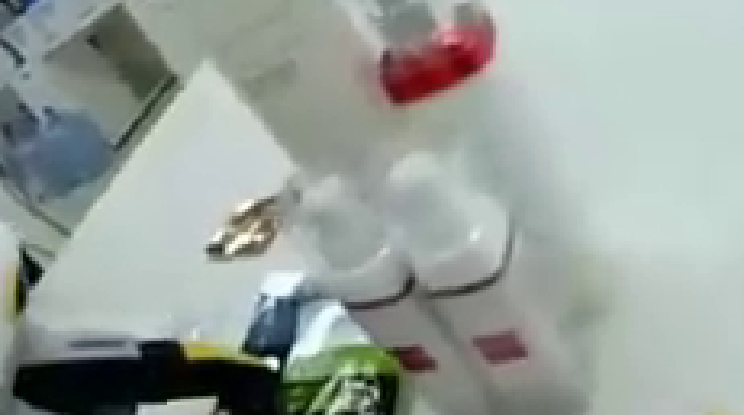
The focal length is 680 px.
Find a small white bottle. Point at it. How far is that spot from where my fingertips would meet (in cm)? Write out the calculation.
Where the fingertips would meet: at (372, 413), depth ≈ 12.8 cm
Small white bottle: at (468, 255), depth ≈ 18.3 cm
Ahead = object depth - fingertip depth = 18.3 - 12.8 = 5.5 cm
Right of the fingertips ≈ 3.1 cm
Down from the fingertips ≈ -2.3 cm
Straight-line distance = √(ahead² + right² + down²) = √(5.5² + 3.1² + (-2.3)²) = 6.7 cm
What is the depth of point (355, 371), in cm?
29.7
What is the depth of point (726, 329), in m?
0.20
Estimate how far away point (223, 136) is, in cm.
67.3
